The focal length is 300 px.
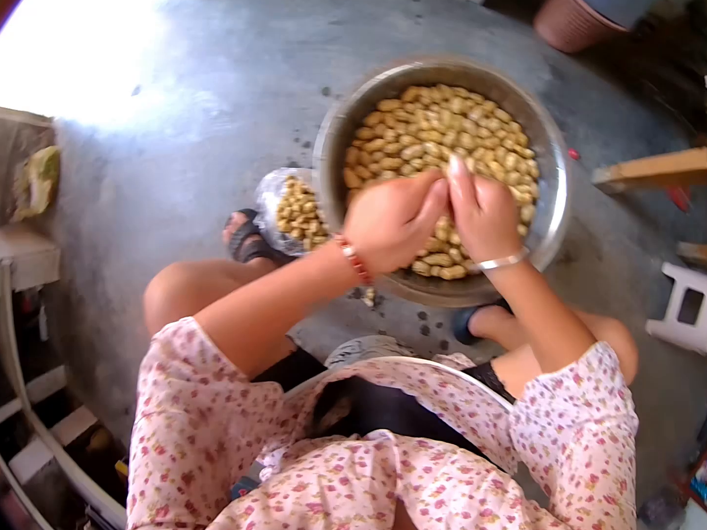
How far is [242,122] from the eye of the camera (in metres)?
0.753

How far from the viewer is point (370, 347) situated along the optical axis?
0.690 metres

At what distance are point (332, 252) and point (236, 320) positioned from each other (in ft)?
0.358

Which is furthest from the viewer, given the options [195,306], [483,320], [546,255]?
[483,320]

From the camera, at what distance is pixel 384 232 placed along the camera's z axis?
25.8 centimetres

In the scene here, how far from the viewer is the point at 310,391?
1.196 feet

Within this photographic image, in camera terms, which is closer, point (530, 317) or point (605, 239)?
point (530, 317)

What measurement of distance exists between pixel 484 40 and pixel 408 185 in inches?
31.59

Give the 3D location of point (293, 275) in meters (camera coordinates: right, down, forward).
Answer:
(-0.054, 0.009, 0.268)

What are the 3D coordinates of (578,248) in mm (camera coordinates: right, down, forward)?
(658, -55, 717)

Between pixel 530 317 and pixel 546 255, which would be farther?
pixel 546 255

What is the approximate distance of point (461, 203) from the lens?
25.4 cm

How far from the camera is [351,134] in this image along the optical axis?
1.278ft

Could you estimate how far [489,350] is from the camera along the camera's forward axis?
0.733 metres

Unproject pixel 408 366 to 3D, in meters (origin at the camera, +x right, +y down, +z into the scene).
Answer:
(0.070, 0.134, 0.379)

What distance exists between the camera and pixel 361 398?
372mm

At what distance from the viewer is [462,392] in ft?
1.157

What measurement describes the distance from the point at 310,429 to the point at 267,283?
0.222 metres

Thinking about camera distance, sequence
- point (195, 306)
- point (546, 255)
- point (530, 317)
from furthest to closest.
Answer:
point (546, 255) > point (195, 306) > point (530, 317)

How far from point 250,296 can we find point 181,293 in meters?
0.100

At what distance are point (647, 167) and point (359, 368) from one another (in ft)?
2.675

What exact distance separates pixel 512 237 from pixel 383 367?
0.224m

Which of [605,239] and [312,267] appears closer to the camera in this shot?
[312,267]
